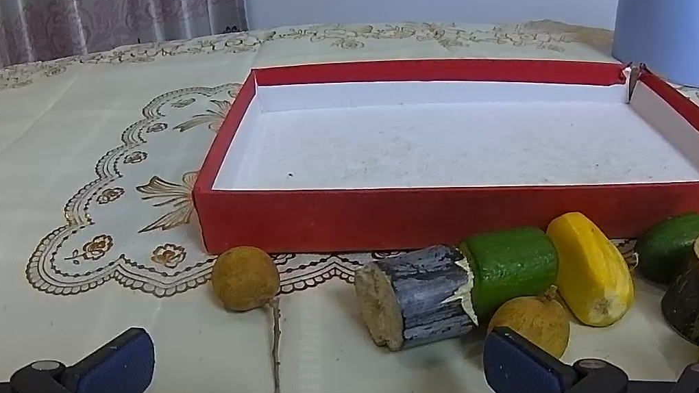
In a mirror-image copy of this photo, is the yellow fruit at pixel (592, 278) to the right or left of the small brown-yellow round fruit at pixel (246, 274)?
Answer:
left
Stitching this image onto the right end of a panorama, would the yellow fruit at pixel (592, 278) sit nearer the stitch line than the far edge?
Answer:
no
